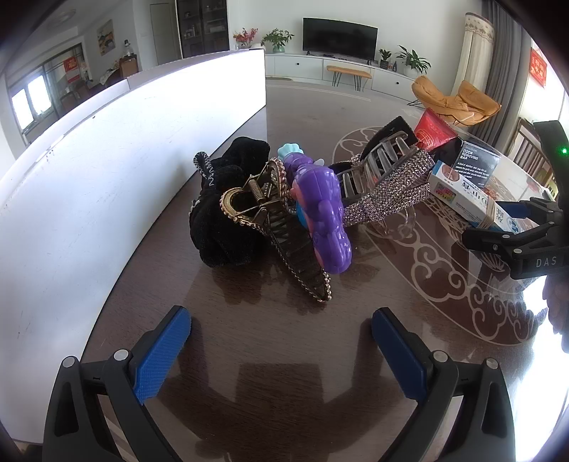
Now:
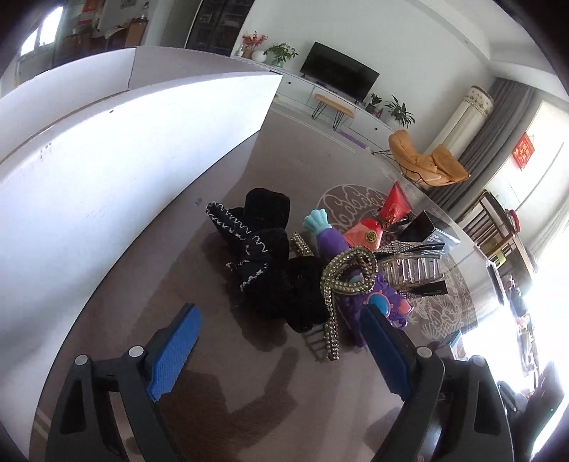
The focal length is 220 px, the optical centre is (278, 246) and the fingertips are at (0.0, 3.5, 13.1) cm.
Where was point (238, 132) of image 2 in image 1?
[238, 111]
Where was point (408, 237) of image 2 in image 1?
[445, 155]
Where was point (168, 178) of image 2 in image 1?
[169, 160]
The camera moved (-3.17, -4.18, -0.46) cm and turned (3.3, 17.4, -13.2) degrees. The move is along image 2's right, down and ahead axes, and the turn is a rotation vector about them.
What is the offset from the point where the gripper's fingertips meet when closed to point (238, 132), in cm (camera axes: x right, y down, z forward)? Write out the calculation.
In image 1: (238, 111)
Lens distortion: too large to triangulate
Estimated depth ≈ 25.2 cm
Right of the camera ≈ -5.2 cm
Down from the camera ≈ -14.7 cm
Offset = (right, down, depth) - fingertips = (-5.2, -14.7, 25.2) - (0.0, 3.5, 13.1) = (-5.2, -18.2, 12.1) cm
Between the fingers? no
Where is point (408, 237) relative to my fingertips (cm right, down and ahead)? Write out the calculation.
In image 1: (445, 155)
Lens distortion: too large to triangulate
Estimated depth ≈ 25.5 cm
Right of the camera ≈ 17.3 cm
Down from the camera ≈ -1.2 cm
Offset = (right, down, depth) - fingertips = (17.3, -1.2, 25.5) - (0.0, 3.5, 13.1) = (17.3, -4.7, 12.4) cm
Between the fingers? no
